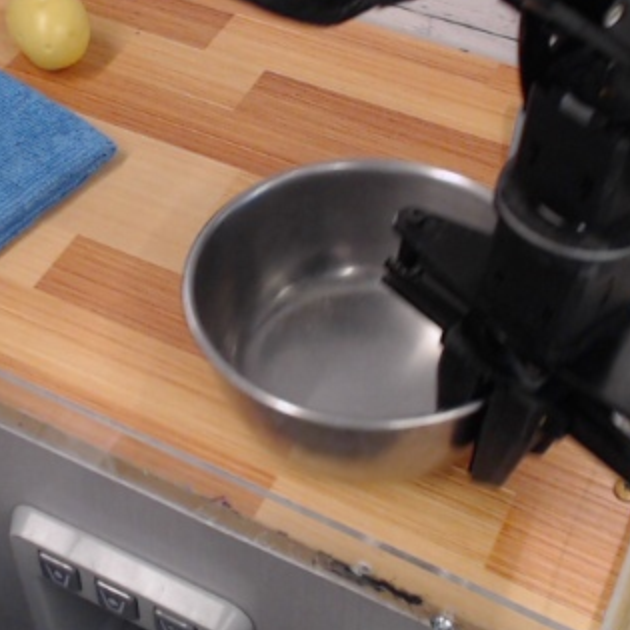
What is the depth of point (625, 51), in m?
0.235
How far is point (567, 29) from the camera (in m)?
0.222
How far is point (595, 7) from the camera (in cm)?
22.6
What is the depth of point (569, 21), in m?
0.222
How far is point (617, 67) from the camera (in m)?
0.238
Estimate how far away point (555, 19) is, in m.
0.222
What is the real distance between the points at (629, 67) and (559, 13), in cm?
2.8
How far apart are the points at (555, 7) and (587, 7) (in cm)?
1.0
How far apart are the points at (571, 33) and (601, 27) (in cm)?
0.7
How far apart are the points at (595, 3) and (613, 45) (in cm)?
1.0
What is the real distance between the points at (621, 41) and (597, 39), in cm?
0.7
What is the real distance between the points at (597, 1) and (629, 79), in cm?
2.5
